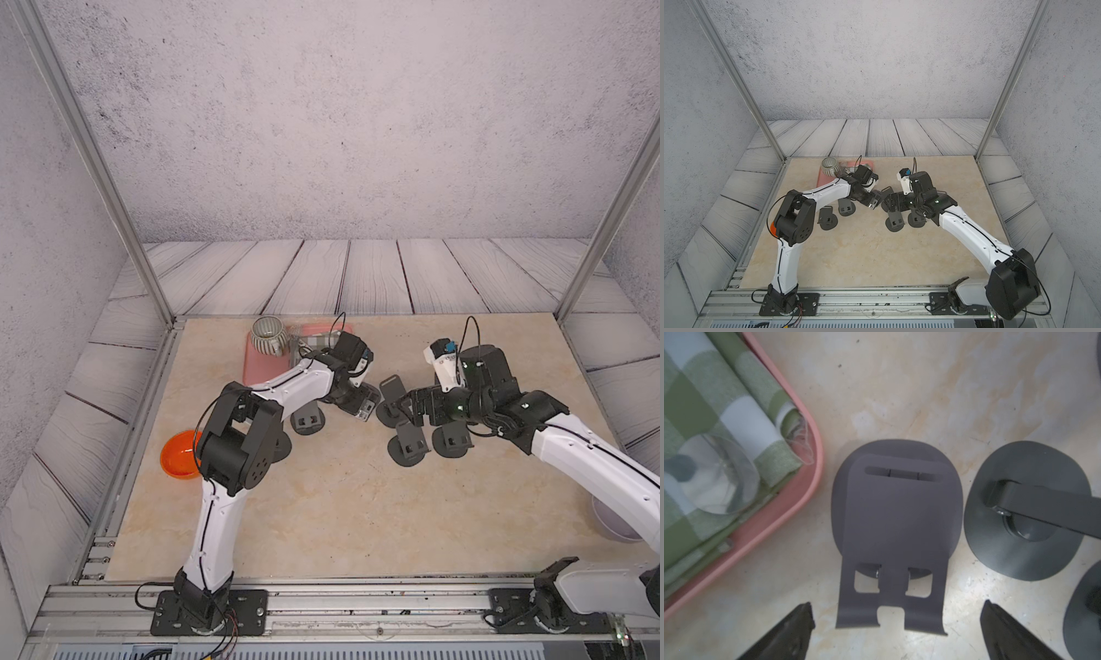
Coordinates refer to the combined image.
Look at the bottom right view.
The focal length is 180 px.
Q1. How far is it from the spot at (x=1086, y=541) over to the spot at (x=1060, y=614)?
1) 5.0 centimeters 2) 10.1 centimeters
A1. 1

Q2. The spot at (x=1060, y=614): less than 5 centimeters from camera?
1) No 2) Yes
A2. 1

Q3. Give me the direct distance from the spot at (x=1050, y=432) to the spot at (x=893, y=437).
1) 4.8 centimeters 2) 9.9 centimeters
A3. 2

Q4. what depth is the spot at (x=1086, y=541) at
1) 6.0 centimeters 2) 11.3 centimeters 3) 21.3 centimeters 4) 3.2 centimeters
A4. 2

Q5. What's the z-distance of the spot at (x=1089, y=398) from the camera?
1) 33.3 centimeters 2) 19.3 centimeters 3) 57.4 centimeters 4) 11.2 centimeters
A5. 4

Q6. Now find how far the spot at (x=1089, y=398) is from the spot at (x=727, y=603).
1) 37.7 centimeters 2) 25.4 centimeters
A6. 2

